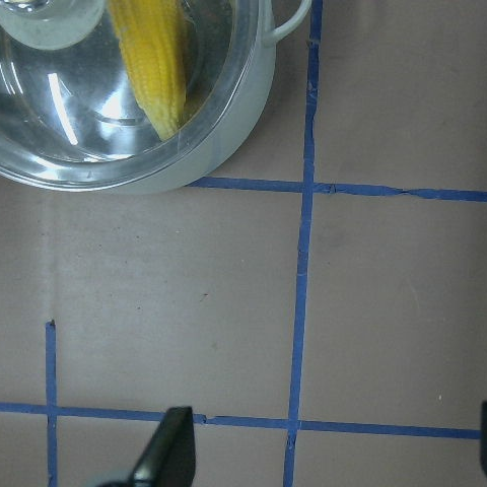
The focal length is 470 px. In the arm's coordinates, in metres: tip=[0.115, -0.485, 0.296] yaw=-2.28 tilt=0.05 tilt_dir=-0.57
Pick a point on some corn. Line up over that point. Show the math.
Corn: pixel (149, 27)
Going straight down, the gripper lands at: (315, 284)
Gap right in the image ≈ -0.120 m
Gap up in the image ≈ 0.207 m
Image right, in the arm's axes = (cos(yaw), sin(yaw)) = (cos(-2.28), sin(-2.28)) = (-0.651, -0.759)
Image up, in the arm's axes = (-sin(yaw), cos(yaw)) = (0.759, -0.651)
Move = gap right × image right + gap up × image up = -0.120 × (-0.651, -0.759) + 0.207 × (0.759, -0.651) = (0.235, -0.044) m
New position = tip + move = (0.115, -0.485) + (0.235, -0.044) = (0.350, -0.529) m
Length of the move = √(0.235² + (-0.044)²) = 0.239 m
Lined up before the move (within 0.02 m)? 0.239 ≥ 0.02, so no
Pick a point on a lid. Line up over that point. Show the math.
Lid: pixel (97, 91)
Going straight down, the gripper lands at: (315, 284)
Gap right in the image ≈ -0.184 m
Gap up in the image ≈ 0.177 m
Image right, in the arm's axes = (cos(yaw), sin(yaw)) = (cos(-2.28), sin(-2.28)) = (-0.651, -0.759)
Image up, in the arm's axes = (-sin(yaw), cos(yaw)) = (0.759, -0.651)
Move = gap right × image right + gap up × image up = -0.184 × (-0.651, -0.759) + 0.177 × (0.759, -0.651) = (0.254, 0.024) m
New position = tip + move = (0.115, -0.485) + (0.254, 0.024) = (0.369, -0.461) m
Length of the move = √(0.254² + 0.024²) = 0.255 m
Lined up before the move (within 0.02 m)? 0.255 ≥ 0.02, so no
